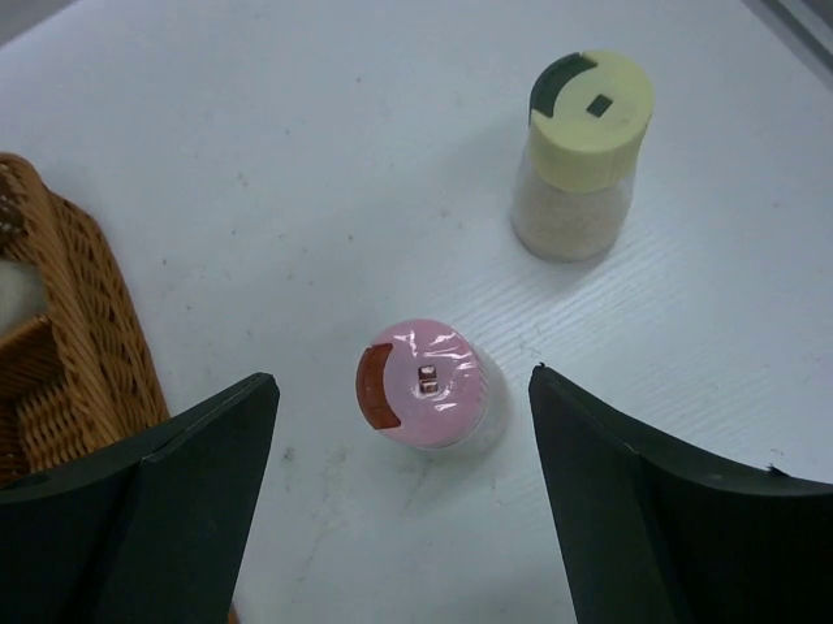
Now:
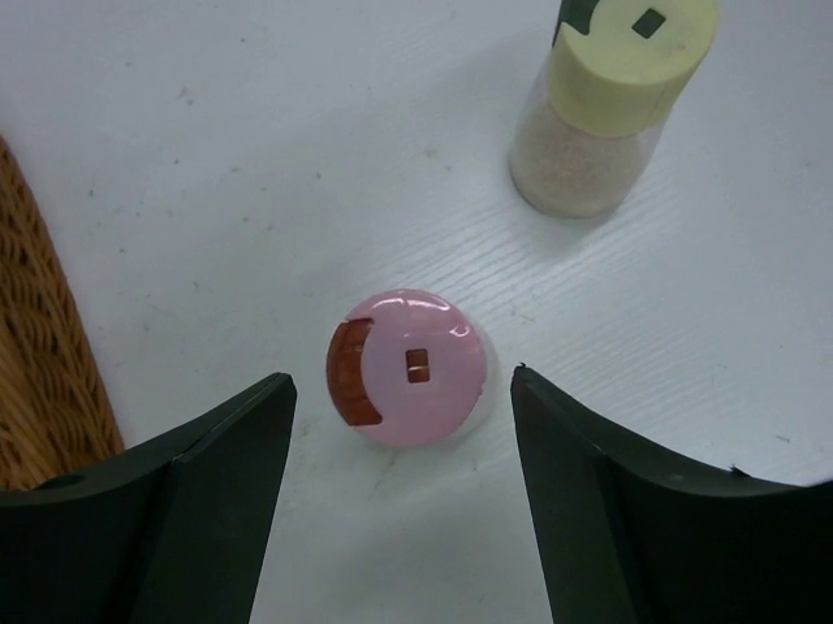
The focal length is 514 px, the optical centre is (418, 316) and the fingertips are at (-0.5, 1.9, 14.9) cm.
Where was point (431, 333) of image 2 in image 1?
[439, 352]
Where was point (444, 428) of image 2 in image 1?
[451, 429]
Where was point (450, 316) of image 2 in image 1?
[455, 339]
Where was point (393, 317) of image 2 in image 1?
[408, 341]
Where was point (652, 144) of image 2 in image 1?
[629, 197]
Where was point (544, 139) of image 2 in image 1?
[537, 198]
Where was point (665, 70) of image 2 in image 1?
[616, 140]
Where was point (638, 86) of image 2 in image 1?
[597, 153]
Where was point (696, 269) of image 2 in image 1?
[684, 301]
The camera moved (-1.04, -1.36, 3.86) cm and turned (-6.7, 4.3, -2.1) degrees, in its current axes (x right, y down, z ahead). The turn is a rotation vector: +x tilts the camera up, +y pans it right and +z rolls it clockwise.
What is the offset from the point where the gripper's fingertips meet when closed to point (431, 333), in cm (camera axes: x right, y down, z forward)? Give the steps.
In image 1: (439, 352)
Lens distortion: small
Corrected for the turn = (439, 352) rotated by (6.7, -4.3, 2.1) degrees = (400, 292)
Parallax in y = 292 - 333 = -41 px
Pixels from centre = 292 - 316 = -24 px
Depth = (focal length × move down - pixels from centre × move ahead) / parallax = (514 × (-1.36) - (-24) × 3.86) / (-41) = (-699.04 - (-92.64)) / (-41) = -606.4 / (-41) = 14.8 cm
Right of the camera = (x - centre x) × depth / focal length = (431 - 418) × 14.8 / 514 = 0.4 cm
Down from the camera = (y - centre y) × depth / focal length = (333 - 316) × 14.8 / 514 = 0.5 cm
Offset = (right, down, depth) - fingertips = (0.4, 0.5, 14.8) - (-0.5, 1.9, 14.9) = (0.9, -1.4, -0.1) cm
Between the fingers? maybe
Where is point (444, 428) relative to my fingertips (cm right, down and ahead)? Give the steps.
In image 1: (451, 429)
Lens distortion: small
Corrected for the turn = (451, 429) rotated by (6.7, -4.3, 2.1) degrees = (409, 368)
Parallax in y = 368 - 428 = -60 px
Pixels from centre = 368 - 316 = 52 px
Depth = (focal length × move down - pixels from centre × move ahead) / parallax = (514 × (-1.36) - 52 × 3.86) / (-60) = (-699.04 - 200.72) / (-60) = -899.76 / (-60) = 15.0 cm
Right of the camera = (x - centre x) × depth / focal length = (444 - 418) × 15.0 / 514 = 0.8 cm
Down from the camera = (y - centre y) × depth / focal length = (428 - 316) × 15.0 / 514 = 3.3 cm
Offset = (right, down, depth) - fingertips = (0.8, 3.3, 15.0) - (-0.5, 1.9, 14.9) = (1.3, 1.4, 0.1) cm
Between the fingers? yes
